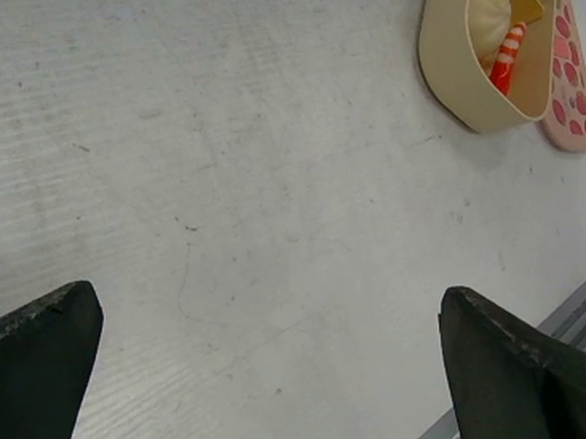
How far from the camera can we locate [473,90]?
1.310ft

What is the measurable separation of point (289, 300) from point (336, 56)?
0.491 ft

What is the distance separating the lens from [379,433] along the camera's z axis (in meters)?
0.33

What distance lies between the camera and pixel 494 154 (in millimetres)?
463

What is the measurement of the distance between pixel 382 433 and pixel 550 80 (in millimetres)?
277

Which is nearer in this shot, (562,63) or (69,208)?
(69,208)

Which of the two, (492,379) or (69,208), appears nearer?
(492,379)

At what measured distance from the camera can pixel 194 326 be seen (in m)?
0.27

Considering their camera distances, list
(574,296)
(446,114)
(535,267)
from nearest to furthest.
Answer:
(446,114), (535,267), (574,296)

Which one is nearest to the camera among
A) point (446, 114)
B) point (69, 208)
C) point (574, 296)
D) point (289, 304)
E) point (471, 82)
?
point (69, 208)

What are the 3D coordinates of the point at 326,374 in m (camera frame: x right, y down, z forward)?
(0.017, 0.078, 0.316)

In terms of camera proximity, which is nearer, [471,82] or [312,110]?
[312,110]

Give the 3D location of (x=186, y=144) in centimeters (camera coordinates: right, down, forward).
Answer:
(-4.9, -3.4, 28.7)

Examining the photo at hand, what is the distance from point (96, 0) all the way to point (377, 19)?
0.19 m

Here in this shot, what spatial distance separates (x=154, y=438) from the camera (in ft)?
0.82

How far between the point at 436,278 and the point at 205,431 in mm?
186

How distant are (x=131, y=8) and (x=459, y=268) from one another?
254mm

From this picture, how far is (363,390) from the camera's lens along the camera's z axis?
0.33 m

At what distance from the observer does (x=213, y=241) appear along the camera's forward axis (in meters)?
0.29

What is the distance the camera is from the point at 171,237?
0.896 feet

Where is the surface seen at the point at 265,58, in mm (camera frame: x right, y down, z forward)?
(-14, -85, 331)

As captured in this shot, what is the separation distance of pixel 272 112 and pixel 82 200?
0.382ft

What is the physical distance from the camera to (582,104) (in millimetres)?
558
